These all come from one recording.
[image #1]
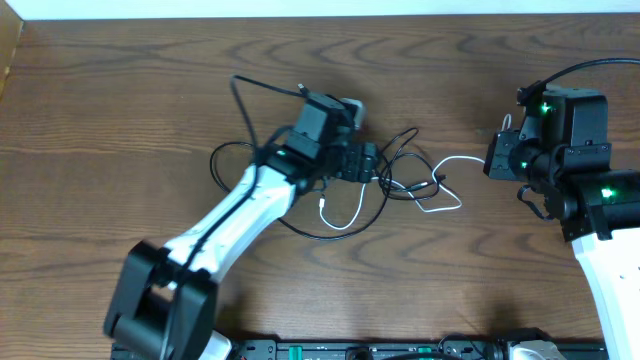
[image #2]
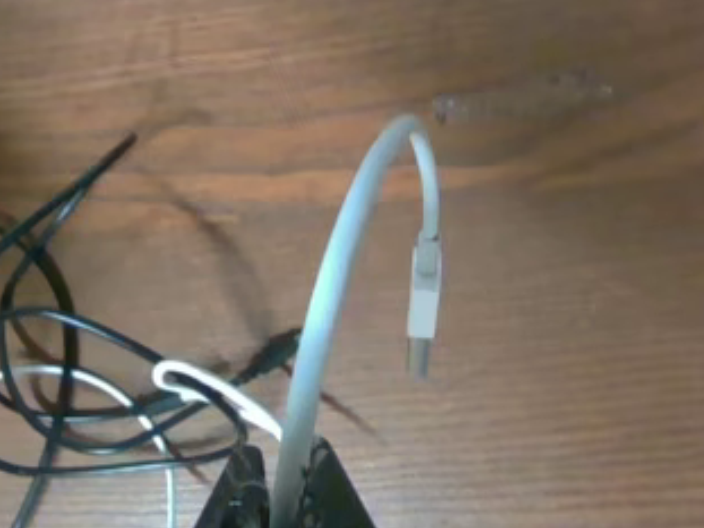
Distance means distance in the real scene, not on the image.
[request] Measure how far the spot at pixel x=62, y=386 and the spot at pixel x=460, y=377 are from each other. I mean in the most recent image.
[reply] The real-world distance between the spot at pixel x=62, y=386 and the spot at pixel x=460, y=377 is approximately 18.9cm.
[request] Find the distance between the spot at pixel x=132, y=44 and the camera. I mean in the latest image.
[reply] Relative to the camera, the spot at pixel x=132, y=44 sits at a depth of 37.3cm.
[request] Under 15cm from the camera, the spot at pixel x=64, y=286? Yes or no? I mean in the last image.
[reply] no
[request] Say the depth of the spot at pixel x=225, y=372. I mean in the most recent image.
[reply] Seen from the camera, the spot at pixel x=225, y=372 lies at a depth of 34.5cm.
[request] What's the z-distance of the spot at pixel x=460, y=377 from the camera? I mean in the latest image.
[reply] The spot at pixel x=460, y=377 lies at roughly 34.0cm from the camera.
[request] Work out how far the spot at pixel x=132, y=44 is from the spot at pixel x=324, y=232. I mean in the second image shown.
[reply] The real-world distance between the spot at pixel x=132, y=44 and the spot at pixel x=324, y=232 is approximately 14.4cm.
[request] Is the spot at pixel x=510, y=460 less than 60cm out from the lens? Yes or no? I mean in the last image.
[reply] yes
